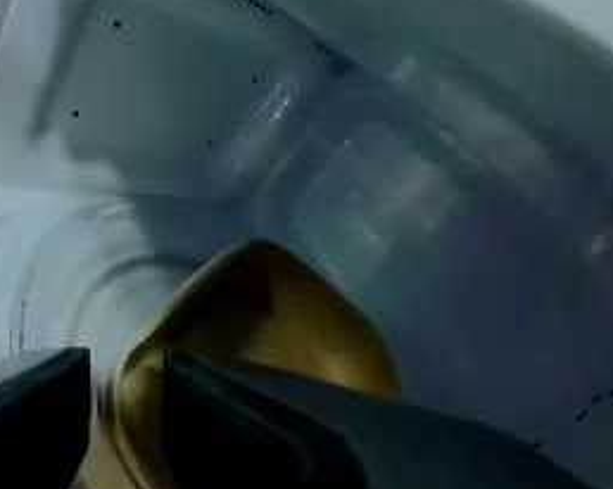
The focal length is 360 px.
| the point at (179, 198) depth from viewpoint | 11.5 inches |
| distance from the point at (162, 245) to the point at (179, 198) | 2.6 inches |
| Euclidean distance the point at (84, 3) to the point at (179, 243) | 7.0 inches |
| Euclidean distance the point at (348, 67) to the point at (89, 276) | 10.2 inches |
